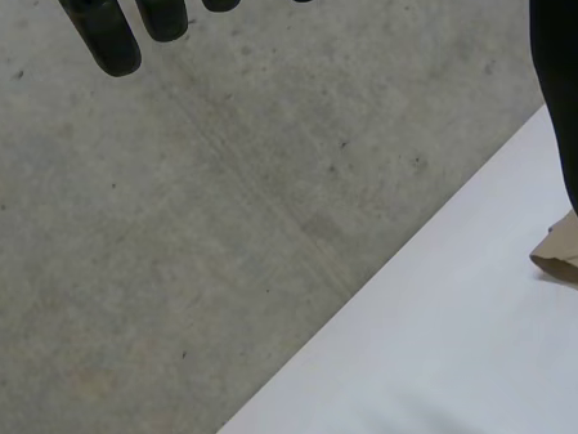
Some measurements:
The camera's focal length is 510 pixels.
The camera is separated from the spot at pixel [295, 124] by 27 in.
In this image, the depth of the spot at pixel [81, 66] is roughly 25 in.
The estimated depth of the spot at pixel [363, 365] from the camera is 20 in.
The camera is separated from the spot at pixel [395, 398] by 17 in.
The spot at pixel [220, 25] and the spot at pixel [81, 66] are 7 in apart.
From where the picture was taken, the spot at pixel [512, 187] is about 24 in away.
